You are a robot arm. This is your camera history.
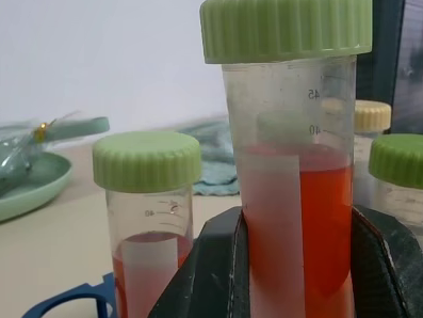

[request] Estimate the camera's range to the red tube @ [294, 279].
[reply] The range from the camera to the red tube @ [294, 279] is 8.7cm.
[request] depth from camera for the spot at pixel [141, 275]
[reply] The estimated depth of the spot at pixel [141, 275] from the camera is 13.9cm.
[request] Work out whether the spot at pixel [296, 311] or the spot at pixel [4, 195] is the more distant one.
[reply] Between the spot at pixel [296, 311] and the spot at pixel [4, 195], the one lying at greater depth is the spot at pixel [4, 195].
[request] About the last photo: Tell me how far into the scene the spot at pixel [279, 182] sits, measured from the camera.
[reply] The distance from the camera to the spot at pixel [279, 182] is 8.3cm.
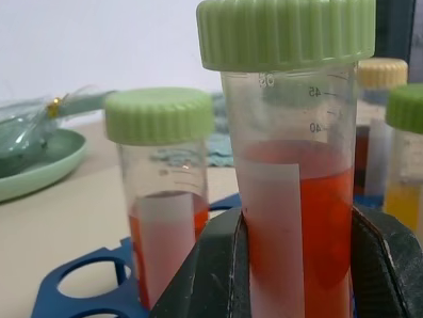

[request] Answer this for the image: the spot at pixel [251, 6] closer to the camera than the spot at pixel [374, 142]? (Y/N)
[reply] Y.
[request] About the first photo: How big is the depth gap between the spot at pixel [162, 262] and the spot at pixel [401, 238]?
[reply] With the spot at pixel [401, 238] set to zero depth, the spot at pixel [162, 262] sits at 6.1cm.
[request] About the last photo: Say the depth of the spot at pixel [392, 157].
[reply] Seen from the camera, the spot at pixel [392, 157] lies at a depth of 14.7cm.
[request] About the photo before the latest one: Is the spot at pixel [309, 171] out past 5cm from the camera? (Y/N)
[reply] Y.
